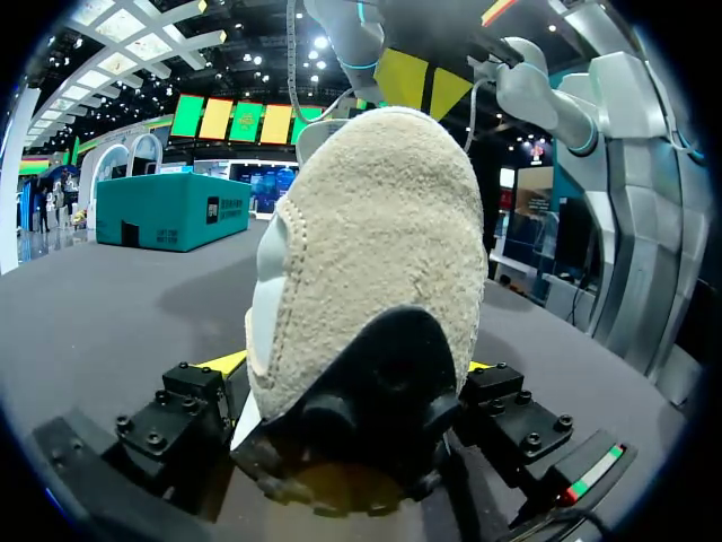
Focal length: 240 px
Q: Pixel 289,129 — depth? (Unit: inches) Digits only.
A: 205.7
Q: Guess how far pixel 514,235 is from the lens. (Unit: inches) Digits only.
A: 166.2
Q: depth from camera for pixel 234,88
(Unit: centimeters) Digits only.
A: 428.5
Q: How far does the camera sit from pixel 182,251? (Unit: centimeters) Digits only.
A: 34.2
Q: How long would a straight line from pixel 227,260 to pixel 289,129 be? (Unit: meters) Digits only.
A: 6.195
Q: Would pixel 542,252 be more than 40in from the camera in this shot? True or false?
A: True.
